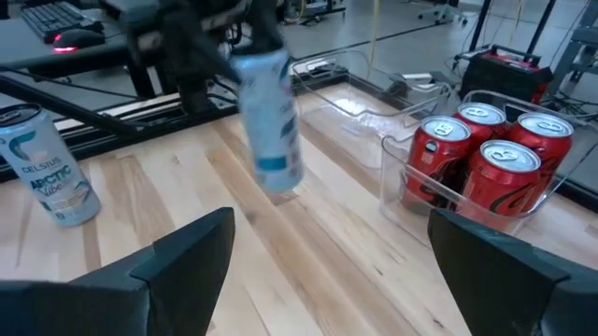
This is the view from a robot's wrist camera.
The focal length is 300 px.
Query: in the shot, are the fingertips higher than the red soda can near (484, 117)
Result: No.
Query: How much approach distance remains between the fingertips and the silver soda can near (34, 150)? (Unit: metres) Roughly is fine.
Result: Roughly 0.23m.
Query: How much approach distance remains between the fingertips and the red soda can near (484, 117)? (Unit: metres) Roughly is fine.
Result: Roughly 0.27m.
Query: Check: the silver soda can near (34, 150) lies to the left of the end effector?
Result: Yes.
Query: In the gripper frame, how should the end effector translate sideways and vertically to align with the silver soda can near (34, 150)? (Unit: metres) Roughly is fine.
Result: Left: 0.32m / down: 0.04m.
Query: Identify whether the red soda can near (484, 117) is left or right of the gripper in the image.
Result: Right.
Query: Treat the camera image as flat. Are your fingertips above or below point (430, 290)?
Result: Above.
